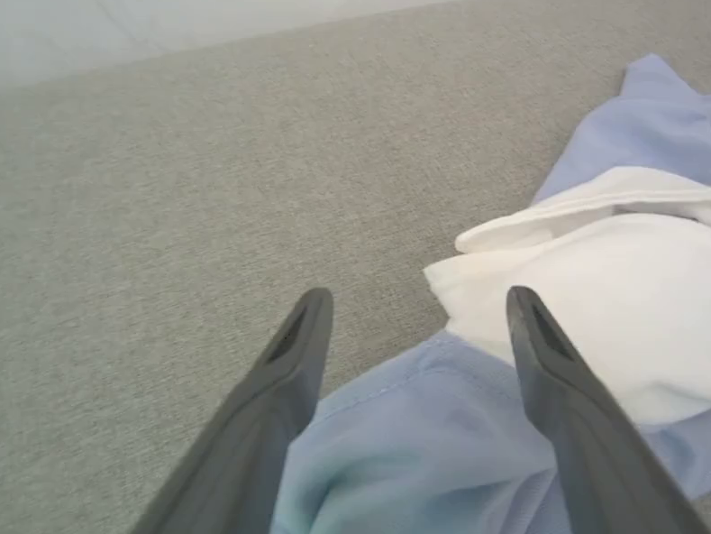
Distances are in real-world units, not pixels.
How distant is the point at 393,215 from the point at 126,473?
Just about 15.3 cm.
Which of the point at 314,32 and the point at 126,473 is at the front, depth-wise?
the point at 126,473
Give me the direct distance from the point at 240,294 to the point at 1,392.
That's roughly 10.1 cm.
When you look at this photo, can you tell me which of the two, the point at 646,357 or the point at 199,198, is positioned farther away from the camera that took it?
I'd go with the point at 199,198.
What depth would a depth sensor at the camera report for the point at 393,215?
The point at 393,215 sits about 22.8 cm away.
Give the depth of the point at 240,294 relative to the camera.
Looks like 21.5 cm.
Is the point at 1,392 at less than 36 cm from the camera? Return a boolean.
True
